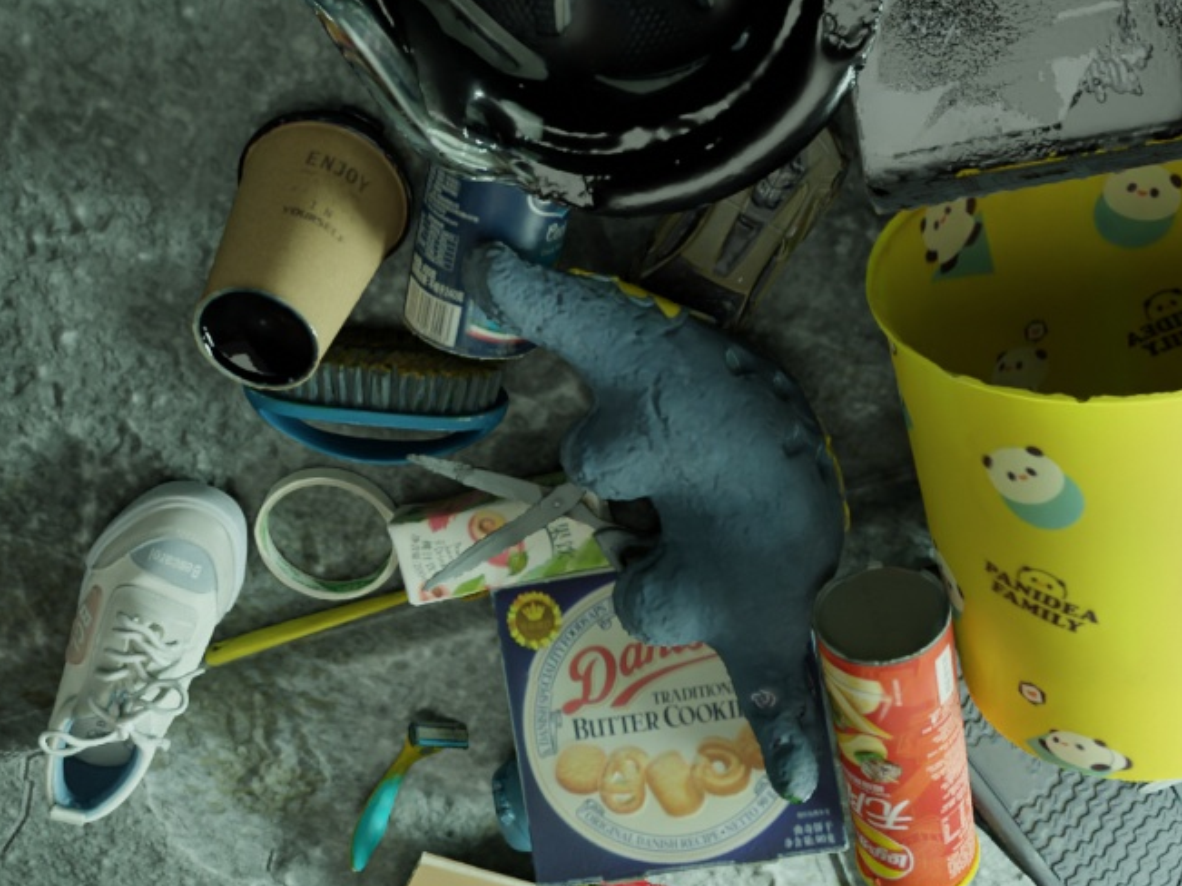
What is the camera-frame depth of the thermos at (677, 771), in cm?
102.7
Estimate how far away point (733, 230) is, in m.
0.83
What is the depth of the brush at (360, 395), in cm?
90.2
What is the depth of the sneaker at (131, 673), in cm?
98.9
